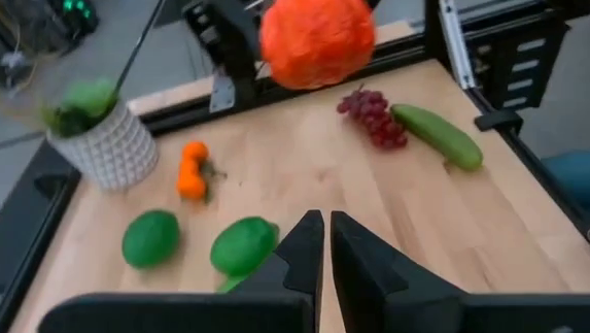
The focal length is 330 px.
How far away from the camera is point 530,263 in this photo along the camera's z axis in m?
0.344

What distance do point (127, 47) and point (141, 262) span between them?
3840 mm

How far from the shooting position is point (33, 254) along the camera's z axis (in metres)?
0.524

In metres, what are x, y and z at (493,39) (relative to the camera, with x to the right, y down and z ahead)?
(0.370, -0.236, 0.618)

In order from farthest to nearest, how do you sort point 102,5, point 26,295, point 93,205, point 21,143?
point 102,5, point 21,143, point 93,205, point 26,295

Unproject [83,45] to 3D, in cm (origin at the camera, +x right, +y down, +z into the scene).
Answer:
(-256.3, -146.2, 403.9)

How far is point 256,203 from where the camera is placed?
1.632 feet

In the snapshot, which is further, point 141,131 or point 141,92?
point 141,92

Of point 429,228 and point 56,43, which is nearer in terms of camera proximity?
point 429,228

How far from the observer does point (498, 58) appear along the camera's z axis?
63.3cm

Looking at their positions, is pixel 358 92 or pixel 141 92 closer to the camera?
pixel 358 92

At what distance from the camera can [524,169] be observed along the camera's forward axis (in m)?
0.421

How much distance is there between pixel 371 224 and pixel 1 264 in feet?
7.235

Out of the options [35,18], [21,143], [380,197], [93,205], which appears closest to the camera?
[380,197]

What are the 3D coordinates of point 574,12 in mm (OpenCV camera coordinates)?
(500, -275, 594)

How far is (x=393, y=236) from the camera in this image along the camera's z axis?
0.405 metres

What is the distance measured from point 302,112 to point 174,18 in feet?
12.856

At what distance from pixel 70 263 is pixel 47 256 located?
5.8cm

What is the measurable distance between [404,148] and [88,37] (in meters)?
4.905

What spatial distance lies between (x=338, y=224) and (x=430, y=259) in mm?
324

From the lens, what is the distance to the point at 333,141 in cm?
54.7

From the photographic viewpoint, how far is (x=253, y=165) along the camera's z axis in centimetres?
55.7

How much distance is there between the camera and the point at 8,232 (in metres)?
1.953
